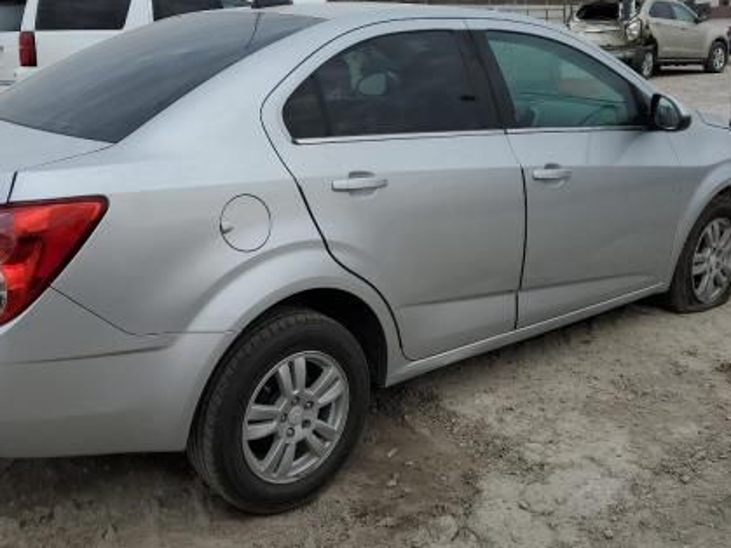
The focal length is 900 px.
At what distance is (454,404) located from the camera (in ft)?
12.7

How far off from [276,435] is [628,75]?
8.11 ft

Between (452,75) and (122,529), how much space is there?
6.68ft

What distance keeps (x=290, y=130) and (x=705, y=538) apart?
185 centimetres

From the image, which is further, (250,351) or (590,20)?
(590,20)

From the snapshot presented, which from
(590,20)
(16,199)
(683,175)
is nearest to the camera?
(16,199)

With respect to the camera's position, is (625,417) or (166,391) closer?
(166,391)

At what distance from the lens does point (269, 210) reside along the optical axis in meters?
2.74

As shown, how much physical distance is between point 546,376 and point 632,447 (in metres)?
0.67

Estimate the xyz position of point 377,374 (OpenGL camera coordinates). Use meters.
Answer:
(0.04, -0.37, -3.35)

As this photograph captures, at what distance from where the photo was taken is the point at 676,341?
4.57 metres

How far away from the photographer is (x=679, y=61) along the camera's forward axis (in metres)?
20.2

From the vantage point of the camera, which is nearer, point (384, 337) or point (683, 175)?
point (384, 337)

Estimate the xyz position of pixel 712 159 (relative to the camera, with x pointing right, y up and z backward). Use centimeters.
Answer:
(175, 58, -467)

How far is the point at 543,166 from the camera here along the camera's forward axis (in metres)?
3.64

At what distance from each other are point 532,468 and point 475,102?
1396 millimetres

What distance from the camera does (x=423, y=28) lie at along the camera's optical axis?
3.45 metres

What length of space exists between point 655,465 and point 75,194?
7.53ft

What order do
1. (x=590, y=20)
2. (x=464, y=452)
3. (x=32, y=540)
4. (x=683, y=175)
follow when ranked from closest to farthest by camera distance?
1. (x=32, y=540)
2. (x=464, y=452)
3. (x=683, y=175)
4. (x=590, y=20)

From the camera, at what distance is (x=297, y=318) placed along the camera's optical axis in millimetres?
2863

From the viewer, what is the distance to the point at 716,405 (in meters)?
3.91

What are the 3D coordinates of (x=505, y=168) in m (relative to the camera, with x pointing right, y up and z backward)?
(0.53, 0.41, -3.49)

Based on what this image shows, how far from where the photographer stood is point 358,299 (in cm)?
307
